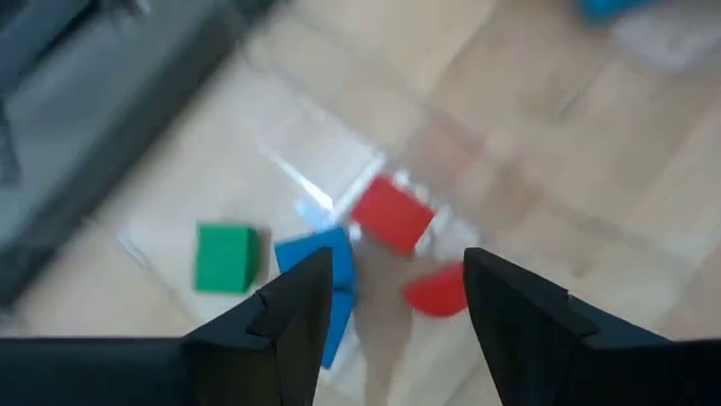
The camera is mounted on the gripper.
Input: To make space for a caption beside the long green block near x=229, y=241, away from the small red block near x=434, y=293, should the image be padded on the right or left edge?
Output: Left.
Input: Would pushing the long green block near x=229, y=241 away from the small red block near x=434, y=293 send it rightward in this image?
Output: No.
